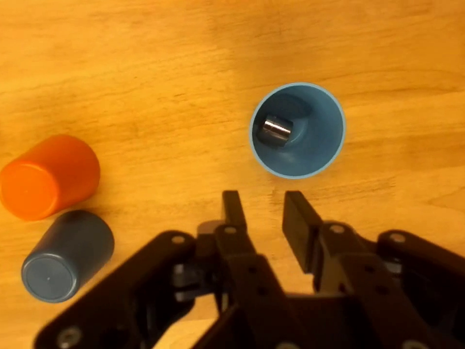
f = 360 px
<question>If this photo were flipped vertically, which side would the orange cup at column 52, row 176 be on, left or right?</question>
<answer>left</answer>
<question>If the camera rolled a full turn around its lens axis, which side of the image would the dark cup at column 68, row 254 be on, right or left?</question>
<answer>left</answer>
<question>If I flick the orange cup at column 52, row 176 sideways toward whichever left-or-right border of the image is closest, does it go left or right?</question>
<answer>left</answer>
